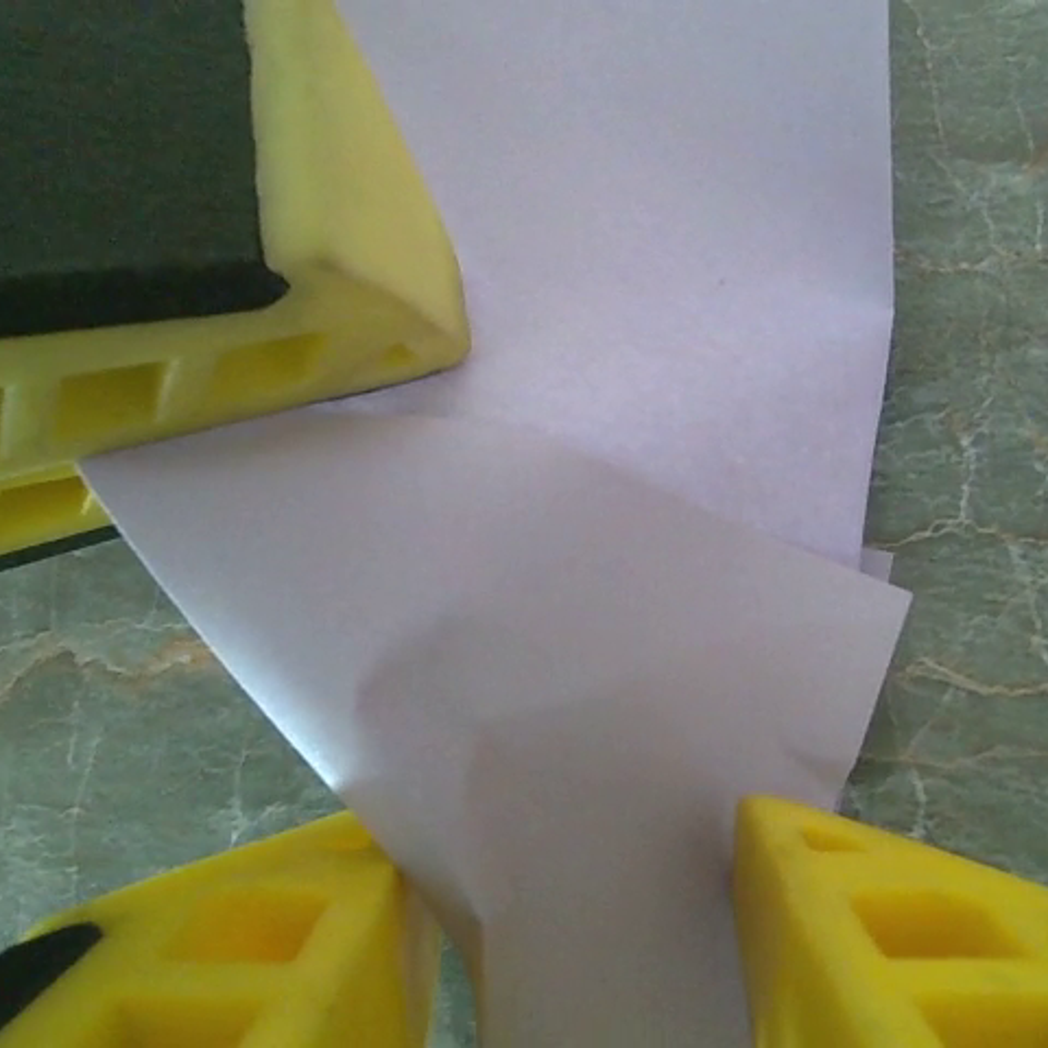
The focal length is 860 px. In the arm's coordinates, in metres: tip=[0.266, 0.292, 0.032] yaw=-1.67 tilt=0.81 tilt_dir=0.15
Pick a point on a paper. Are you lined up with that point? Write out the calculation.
Paper: pixel (533, 660)
Going straight down, the gripper lands at: (593, 838)
Error right in the image ≈ -0.005 m
Error up in the image ≈ 0.020 m
Image right, in the arm's axes = (cos(yaw), sin(yaw)) = (cos(-1.67), sin(-1.67)) = (-0.099, -0.995)
Image up, in the arm's axes = (-sin(yaw), cos(yaw)) = (0.995, -0.099)
Move = error right × image right + error up × image up = -0.005 × (-0.099, -0.995) + 0.020 × (0.995, -0.099) = (0.020, 0.003) m
Goal = tip + move = (0.266, 0.292) + (0.020, 0.003) = (0.286, 0.295) m
Distance to move = √(0.020² + 0.003²) = 0.02022 m
Lined up (within 0.02 m)? 0.02022 ≥ 0.02, so no
